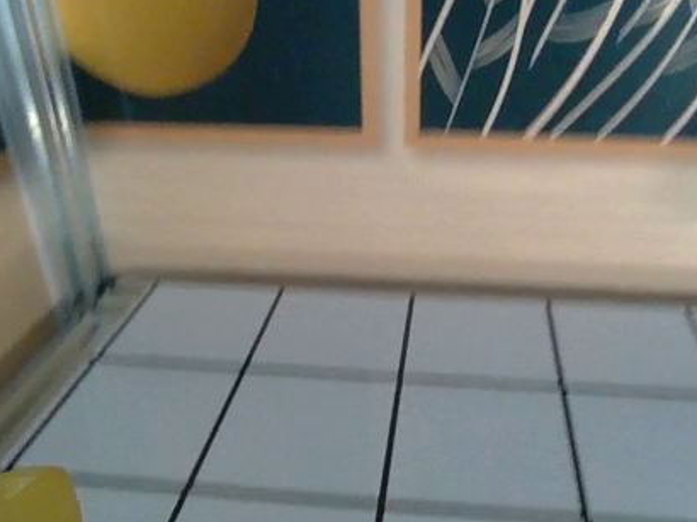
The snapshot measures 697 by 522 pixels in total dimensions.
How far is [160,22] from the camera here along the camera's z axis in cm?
48.1

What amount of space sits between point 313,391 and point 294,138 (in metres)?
0.194

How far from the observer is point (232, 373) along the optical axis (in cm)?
43.1

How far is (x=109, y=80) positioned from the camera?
507mm

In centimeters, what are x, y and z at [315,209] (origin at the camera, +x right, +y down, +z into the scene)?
(-2.5, -3.9, 52.5)

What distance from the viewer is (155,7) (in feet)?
1.564

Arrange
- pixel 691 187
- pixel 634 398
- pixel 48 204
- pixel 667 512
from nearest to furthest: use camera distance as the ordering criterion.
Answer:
pixel 667 512
pixel 634 398
pixel 691 187
pixel 48 204

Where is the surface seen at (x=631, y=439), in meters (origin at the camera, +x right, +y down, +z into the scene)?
(0.157, 0.099, 0.361)

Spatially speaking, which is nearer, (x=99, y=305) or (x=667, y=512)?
(x=667, y=512)

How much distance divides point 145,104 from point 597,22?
1.074 ft

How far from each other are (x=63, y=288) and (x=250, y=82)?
22.6 cm

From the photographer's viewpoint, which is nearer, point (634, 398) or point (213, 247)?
point (634, 398)

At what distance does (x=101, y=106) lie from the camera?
51.7 centimetres

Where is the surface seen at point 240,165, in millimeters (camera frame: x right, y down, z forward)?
(-81, -72, 519)

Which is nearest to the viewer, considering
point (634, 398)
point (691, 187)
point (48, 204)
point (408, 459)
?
point (408, 459)

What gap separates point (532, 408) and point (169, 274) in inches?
12.75

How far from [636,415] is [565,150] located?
0.194 metres

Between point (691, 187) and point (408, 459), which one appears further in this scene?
point (691, 187)

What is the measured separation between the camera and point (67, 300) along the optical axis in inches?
21.85

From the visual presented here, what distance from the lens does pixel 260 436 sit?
1.246 ft

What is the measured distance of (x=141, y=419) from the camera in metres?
0.397

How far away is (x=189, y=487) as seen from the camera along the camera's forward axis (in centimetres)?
35.1

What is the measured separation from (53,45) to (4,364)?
23.0 centimetres
